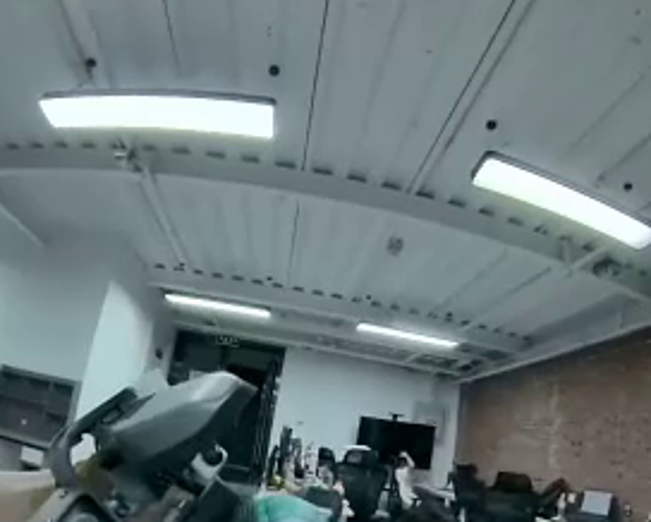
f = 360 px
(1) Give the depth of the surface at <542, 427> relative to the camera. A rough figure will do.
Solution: Close to 355 centimetres.
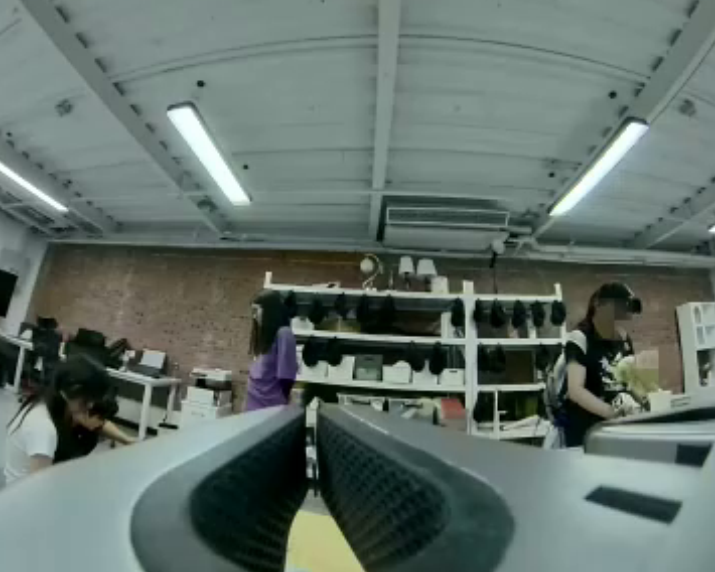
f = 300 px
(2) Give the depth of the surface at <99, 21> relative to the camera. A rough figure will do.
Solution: Close to 106 centimetres.
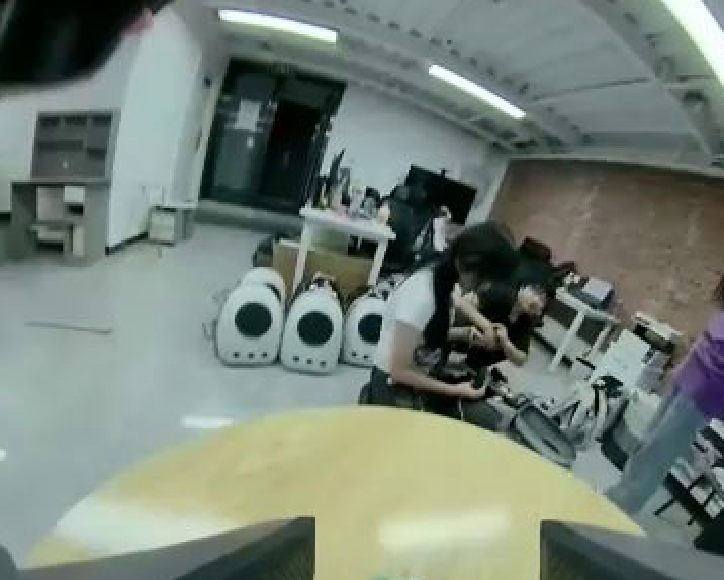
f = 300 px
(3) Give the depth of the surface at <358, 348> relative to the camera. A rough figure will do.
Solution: Close to 175 centimetres.
